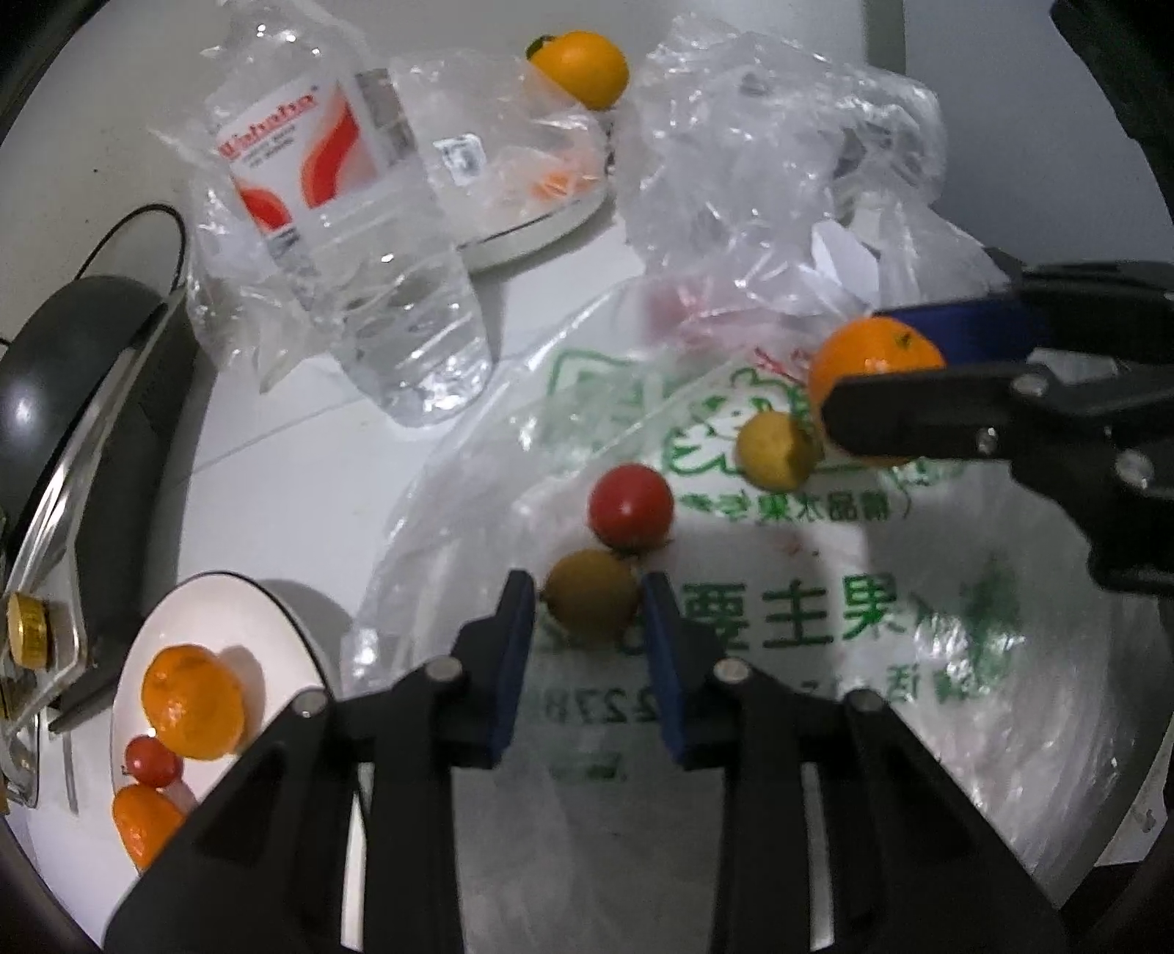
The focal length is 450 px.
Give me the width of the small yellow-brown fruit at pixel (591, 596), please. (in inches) Roughly 1.0in.
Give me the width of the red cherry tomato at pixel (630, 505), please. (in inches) Roughly 1.0in.
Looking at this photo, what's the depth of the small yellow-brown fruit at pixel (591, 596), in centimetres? That's 11.5cm.
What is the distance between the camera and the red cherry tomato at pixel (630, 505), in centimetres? About 12.5cm.
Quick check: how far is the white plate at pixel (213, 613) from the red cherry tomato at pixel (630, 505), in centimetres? It comes to 16.9cm.
